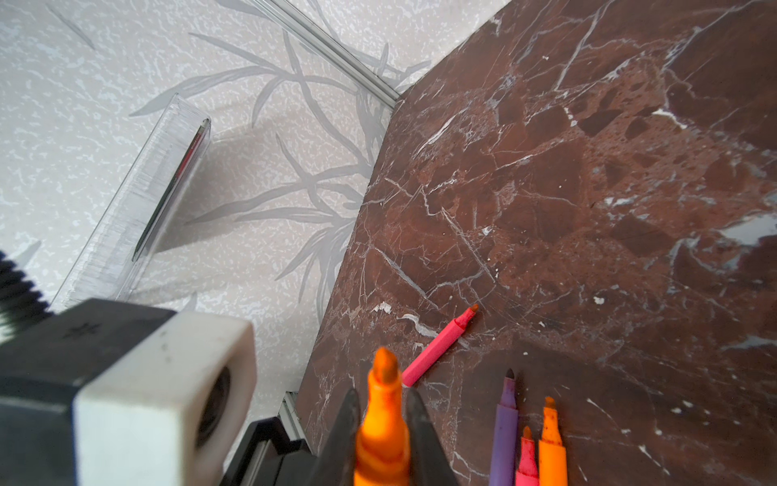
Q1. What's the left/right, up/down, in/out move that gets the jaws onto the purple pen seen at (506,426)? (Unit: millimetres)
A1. Go 96 millimeters to the right, 115 millimeters down and 61 millimeters forward.

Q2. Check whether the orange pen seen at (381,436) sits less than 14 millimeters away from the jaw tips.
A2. no

